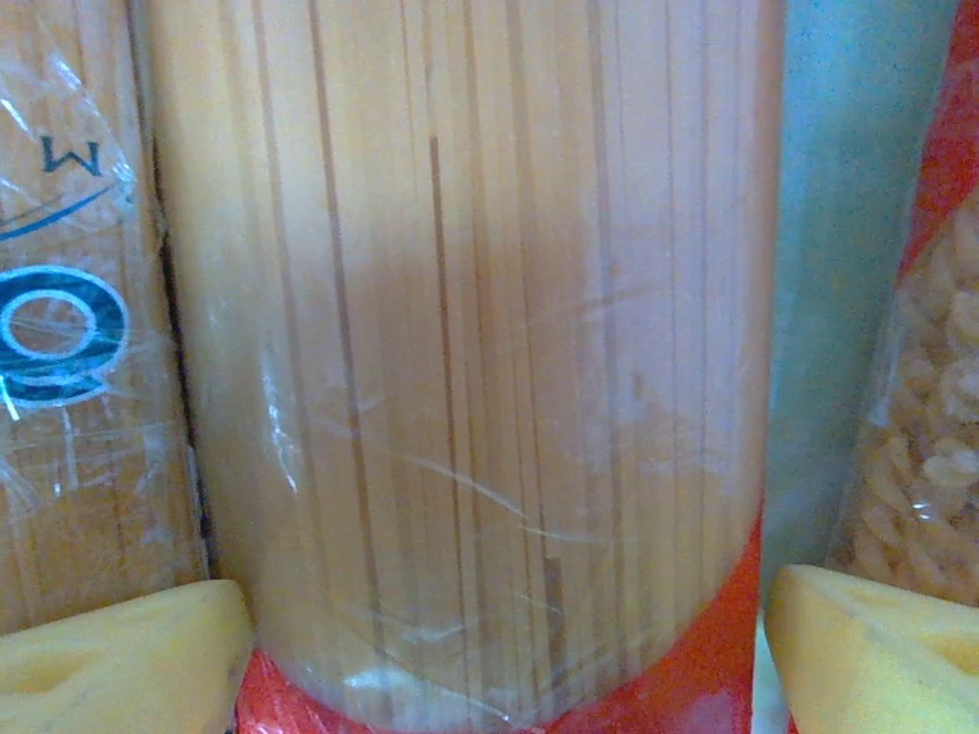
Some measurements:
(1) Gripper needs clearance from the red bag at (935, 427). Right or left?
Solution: left
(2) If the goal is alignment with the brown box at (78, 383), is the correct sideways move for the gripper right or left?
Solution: left
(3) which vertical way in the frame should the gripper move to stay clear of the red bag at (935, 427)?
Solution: down
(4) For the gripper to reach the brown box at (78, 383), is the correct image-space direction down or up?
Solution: up
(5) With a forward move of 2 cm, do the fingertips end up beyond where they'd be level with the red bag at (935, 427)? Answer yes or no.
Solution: yes
